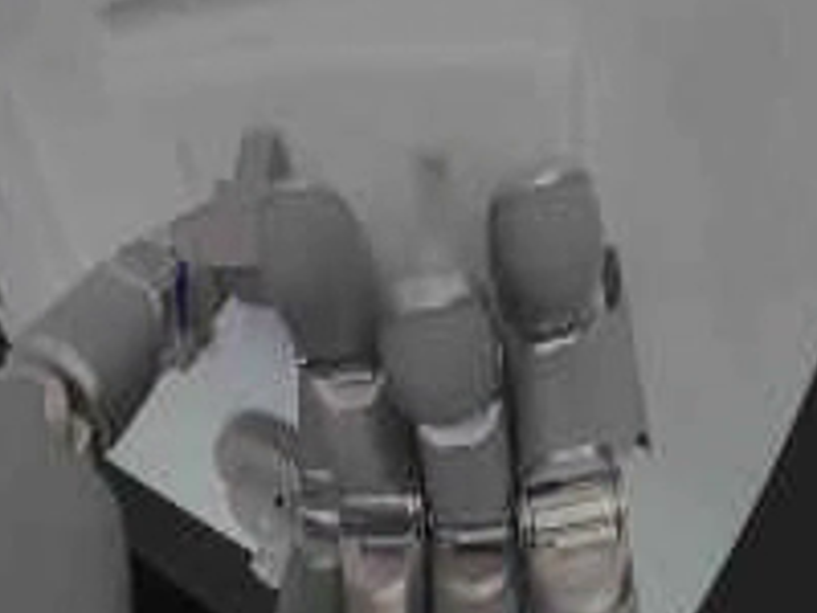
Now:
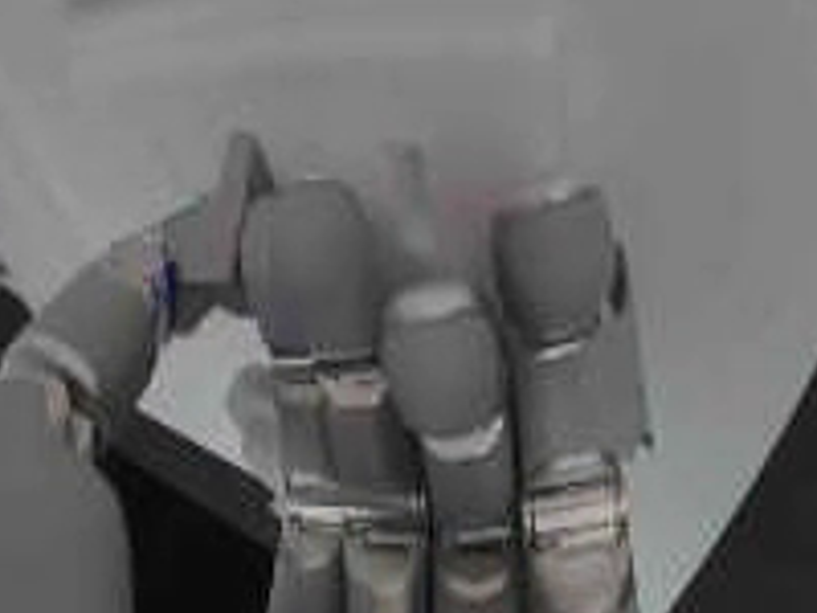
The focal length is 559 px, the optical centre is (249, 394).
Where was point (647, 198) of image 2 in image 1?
[648, 214]
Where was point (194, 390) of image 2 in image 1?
[182, 437]
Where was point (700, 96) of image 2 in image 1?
[697, 113]
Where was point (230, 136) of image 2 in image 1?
[252, 136]
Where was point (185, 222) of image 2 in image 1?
[199, 221]
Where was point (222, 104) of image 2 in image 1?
[246, 112]
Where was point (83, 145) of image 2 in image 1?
[99, 160]
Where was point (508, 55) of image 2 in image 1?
[528, 65]
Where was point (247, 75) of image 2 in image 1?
[279, 81]
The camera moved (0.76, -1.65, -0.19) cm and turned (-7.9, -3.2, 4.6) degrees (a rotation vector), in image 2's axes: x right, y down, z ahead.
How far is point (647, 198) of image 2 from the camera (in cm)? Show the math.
In image 1: (648, 214)
Lens distortion: too large to triangulate
Estimated depth ≈ 7.7 cm
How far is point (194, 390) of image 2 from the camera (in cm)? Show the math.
In image 1: (182, 437)
Lens distortion: too large to triangulate
Estimated depth ≈ 27.0 cm
